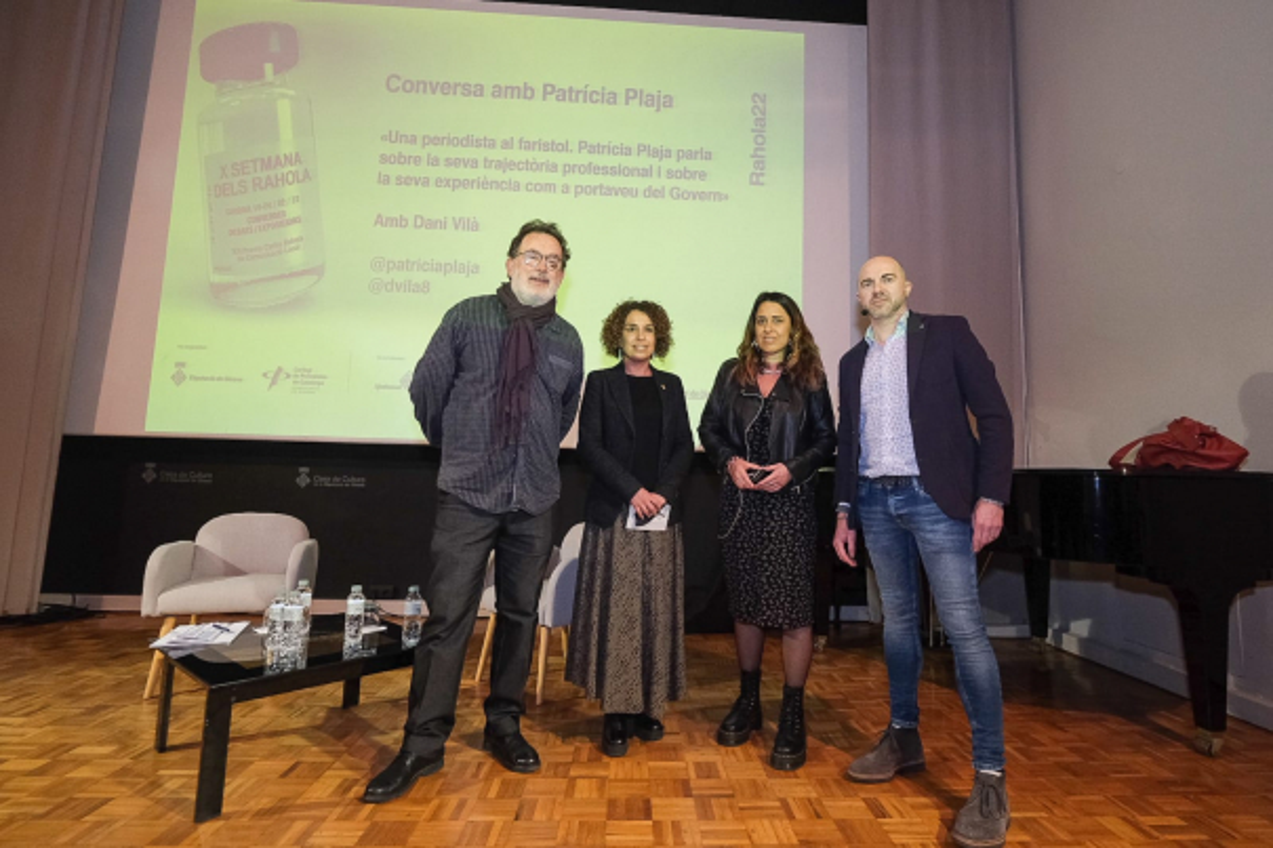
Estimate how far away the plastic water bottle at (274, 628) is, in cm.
210.0
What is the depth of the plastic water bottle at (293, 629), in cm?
215.4
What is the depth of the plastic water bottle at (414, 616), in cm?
248.2
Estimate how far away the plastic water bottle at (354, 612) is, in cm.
240.4
